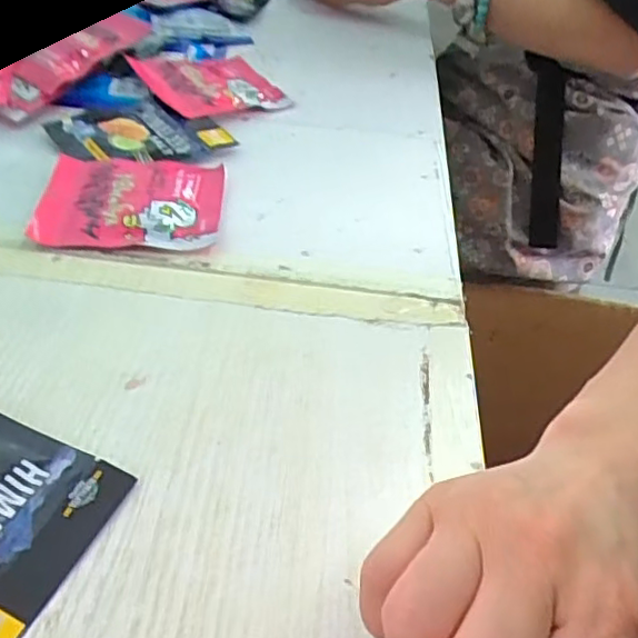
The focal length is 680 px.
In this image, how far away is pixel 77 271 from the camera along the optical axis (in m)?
0.374

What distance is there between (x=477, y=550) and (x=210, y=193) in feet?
0.998

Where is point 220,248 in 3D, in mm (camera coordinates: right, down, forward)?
(-57, -41, 391)

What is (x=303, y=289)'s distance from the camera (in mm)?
375

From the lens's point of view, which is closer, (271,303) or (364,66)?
(271,303)

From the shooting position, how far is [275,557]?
0.260 metres

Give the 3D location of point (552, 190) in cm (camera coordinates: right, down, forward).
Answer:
(27.5, -15.1, 79.5)

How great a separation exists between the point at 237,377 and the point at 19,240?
6.29 inches

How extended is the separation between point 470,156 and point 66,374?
606 millimetres

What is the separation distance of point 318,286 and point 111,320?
4.43 inches

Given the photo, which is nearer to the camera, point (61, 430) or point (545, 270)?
point (61, 430)

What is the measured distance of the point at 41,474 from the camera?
0.890 feet

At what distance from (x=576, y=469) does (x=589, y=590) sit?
2.05 inches

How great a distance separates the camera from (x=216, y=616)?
0.791 ft

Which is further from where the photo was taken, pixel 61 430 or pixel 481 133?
pixel 481 133

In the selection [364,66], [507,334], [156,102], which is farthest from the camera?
[507,334]

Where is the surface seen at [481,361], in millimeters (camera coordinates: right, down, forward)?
(224, 59, 931)

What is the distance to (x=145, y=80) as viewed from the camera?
52.5 cm

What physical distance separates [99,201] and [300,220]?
0.123 metres

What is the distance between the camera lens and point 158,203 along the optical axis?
1.346 feet

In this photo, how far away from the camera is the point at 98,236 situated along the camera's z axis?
388 mm

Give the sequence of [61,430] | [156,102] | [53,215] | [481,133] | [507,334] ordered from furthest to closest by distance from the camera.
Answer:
[507,334], [481,133], [156,102], [53,215], [61,430]

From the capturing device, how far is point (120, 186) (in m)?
0.423
